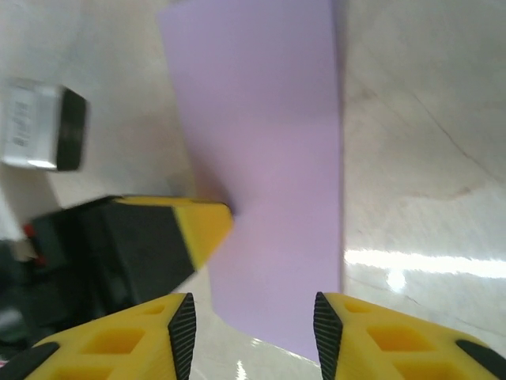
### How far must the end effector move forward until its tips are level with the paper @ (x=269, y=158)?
90mm.

